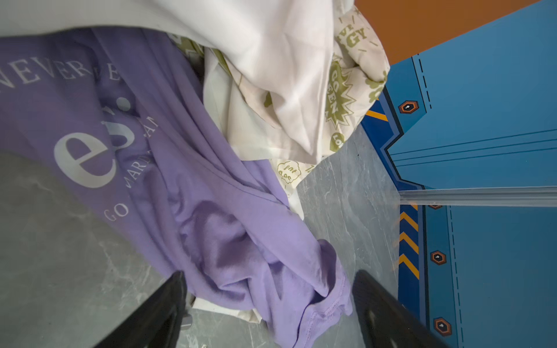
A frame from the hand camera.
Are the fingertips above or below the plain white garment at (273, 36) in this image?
below
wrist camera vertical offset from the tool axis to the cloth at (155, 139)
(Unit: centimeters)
up 4.2
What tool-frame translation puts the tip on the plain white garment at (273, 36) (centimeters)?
right 0.2 / up 10.2 / forward 6.8
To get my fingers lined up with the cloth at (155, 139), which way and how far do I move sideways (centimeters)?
left 8.6
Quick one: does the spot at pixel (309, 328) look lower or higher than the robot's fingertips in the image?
lower
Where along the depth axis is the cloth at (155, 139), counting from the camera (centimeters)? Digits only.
14.6
